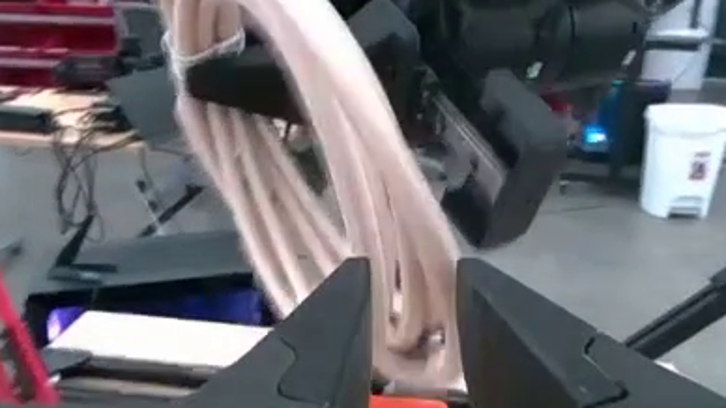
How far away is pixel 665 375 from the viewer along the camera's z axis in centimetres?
6.5

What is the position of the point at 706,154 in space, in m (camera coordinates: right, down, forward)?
(1.921, -0.279, 3.362)

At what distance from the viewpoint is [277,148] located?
227 mm

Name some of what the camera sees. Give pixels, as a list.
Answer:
- coil (322,160)

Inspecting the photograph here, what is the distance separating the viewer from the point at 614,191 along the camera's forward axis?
3.889m

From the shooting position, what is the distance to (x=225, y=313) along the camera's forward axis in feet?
4.351

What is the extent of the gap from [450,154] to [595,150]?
13.580 feet

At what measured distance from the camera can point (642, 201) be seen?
359.5 cm

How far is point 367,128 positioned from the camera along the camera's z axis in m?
0.129

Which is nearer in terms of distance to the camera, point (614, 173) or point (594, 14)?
point (594, 14)

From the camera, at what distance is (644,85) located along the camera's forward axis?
389.5 cm

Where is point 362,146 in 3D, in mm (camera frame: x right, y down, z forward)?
(0, -12, 131)

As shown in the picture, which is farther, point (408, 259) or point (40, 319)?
point (40, 319)

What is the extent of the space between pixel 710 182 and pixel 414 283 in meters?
3.820

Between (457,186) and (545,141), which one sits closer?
(545,141)

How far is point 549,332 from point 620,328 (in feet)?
8.545

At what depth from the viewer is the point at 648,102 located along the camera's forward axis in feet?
12.849

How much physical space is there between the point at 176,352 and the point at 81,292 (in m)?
0.601
